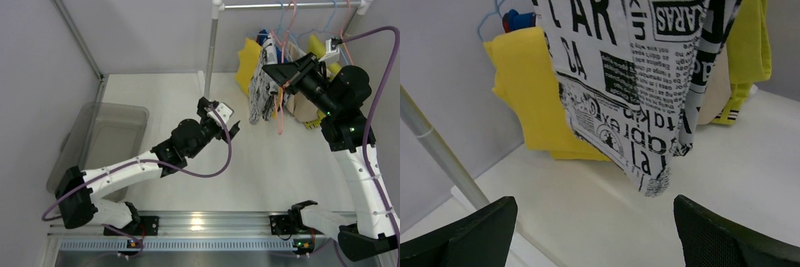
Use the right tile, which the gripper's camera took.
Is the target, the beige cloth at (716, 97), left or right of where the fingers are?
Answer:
right
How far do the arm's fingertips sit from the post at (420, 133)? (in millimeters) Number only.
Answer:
266
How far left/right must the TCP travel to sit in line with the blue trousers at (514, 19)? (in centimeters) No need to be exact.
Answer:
left: 14
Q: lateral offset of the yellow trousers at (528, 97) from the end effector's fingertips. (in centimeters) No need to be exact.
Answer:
left: 11
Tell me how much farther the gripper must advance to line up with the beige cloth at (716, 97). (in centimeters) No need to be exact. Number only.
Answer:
34
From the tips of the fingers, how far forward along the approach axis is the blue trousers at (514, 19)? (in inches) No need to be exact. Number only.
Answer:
16
